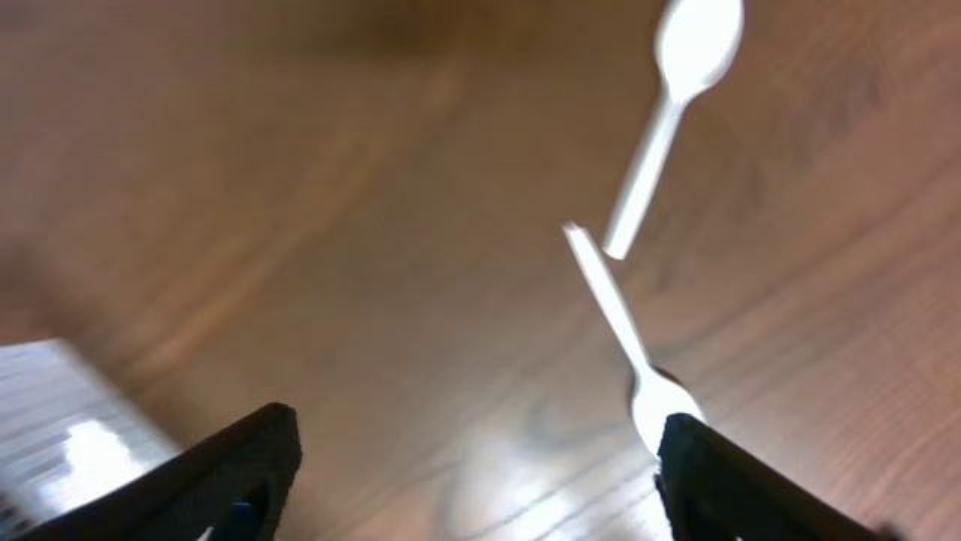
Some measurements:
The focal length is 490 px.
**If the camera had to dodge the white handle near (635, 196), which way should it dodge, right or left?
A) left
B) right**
A)

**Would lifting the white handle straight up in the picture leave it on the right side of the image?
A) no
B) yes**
B)

